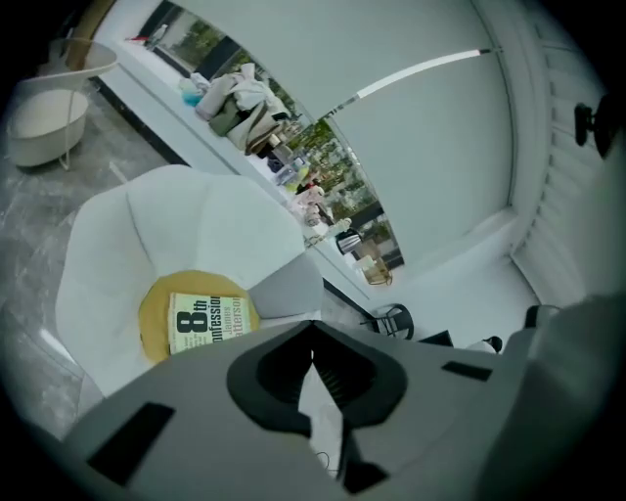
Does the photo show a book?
yes

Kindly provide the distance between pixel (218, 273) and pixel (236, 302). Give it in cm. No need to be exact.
13 cm

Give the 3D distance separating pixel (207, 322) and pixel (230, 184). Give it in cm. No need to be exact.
45 cm

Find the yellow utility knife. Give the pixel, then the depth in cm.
I don't see any yellow utility knife in this image.

